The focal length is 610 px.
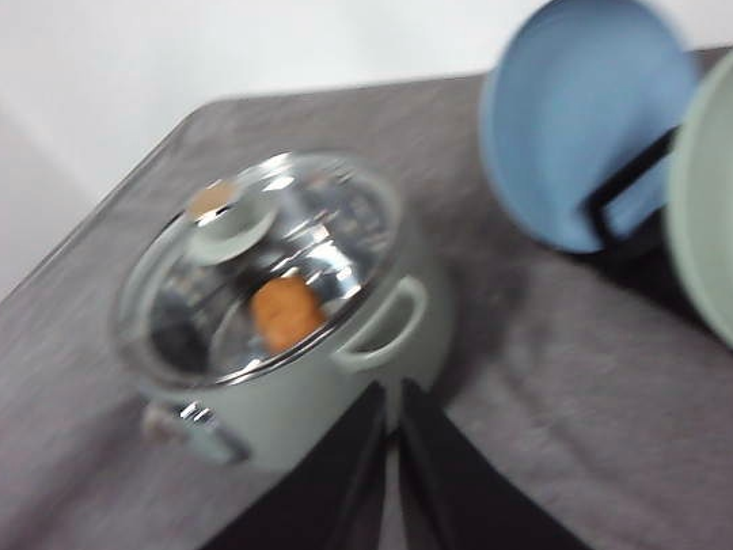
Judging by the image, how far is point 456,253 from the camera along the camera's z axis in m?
0.58

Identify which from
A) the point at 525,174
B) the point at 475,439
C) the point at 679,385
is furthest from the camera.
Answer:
the point at 525,174

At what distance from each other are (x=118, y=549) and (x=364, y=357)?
0.29 m

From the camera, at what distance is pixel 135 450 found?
1.881ft

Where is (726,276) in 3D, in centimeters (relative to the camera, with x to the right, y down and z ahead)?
(21.1, 0.1, 35.3)

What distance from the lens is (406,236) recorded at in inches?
16.75

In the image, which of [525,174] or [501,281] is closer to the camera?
[525,174]

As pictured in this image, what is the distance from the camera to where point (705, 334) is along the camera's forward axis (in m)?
0.42

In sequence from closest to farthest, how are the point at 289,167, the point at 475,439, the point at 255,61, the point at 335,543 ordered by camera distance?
the point at 335,543, the point at 475,439, the point at 289,167, the point at 255,61

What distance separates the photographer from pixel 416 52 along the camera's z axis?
2.704 ft

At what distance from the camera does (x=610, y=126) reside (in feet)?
1.61

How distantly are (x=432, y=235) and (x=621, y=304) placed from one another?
202 mm

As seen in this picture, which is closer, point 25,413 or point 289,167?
point 289,167

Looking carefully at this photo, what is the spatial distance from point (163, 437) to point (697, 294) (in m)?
0.36

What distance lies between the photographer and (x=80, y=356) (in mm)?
710

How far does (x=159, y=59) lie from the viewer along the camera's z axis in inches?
43.03

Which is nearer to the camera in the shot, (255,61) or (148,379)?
(148,379)

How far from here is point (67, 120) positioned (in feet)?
4.68

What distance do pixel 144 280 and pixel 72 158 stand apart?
4.073 feet

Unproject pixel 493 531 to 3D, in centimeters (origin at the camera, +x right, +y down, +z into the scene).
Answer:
(1.5, 3.0, 7.3)

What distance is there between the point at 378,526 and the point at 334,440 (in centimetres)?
2.5

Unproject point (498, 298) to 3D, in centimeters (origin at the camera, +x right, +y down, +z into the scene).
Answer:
(11.3, 2.0, 52.0)

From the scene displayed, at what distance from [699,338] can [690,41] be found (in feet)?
1.25
